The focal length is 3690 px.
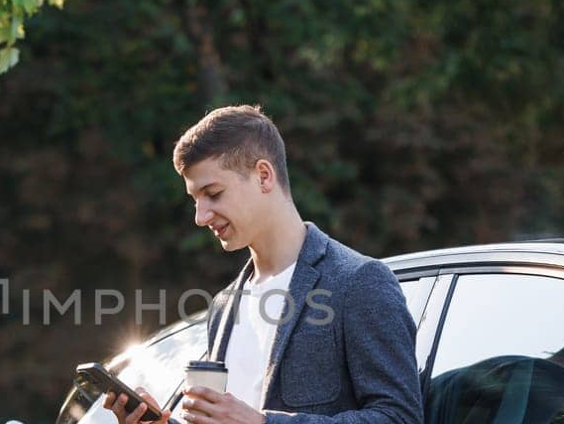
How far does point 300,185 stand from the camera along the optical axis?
119ft

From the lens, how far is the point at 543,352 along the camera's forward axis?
24.1 ft

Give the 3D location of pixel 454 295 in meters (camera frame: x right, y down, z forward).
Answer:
(0.36, 0.18, 7.83)

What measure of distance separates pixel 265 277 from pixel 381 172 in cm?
3055

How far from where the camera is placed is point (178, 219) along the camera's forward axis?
3863 centimetres

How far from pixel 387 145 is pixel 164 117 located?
2.35m

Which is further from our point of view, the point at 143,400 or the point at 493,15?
the point at 493,15

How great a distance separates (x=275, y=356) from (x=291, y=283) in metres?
0.15

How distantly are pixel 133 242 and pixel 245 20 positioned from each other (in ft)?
9.09

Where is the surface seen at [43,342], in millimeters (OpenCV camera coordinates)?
(-2632, 1431, 40585)

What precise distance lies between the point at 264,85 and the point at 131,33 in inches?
56.9

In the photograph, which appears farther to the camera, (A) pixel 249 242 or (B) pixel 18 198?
(B) pixel 18 198

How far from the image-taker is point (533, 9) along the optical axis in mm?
40686

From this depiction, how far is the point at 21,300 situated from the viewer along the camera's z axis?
42.0 m

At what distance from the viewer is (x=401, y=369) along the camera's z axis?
7194 millimetres

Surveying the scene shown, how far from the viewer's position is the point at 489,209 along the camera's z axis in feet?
128

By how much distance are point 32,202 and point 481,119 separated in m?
5.03

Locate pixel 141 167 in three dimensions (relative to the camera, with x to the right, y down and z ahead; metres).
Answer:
(-1.46, -0.46, 38.28)

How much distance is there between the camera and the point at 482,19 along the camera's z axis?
133 feet

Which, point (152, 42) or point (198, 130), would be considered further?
point (152, 42)

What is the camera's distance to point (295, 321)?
7.35 meters
